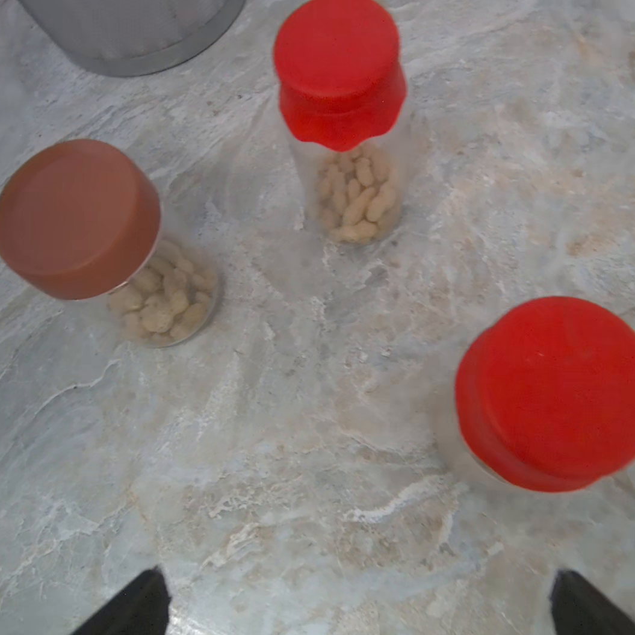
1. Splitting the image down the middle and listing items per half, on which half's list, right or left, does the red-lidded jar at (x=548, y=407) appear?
right
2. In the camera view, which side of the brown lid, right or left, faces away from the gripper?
left
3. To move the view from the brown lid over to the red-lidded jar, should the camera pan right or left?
right
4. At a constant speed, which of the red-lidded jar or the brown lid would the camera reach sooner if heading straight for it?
the red-lidded jar
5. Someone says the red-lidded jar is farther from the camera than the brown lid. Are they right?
no
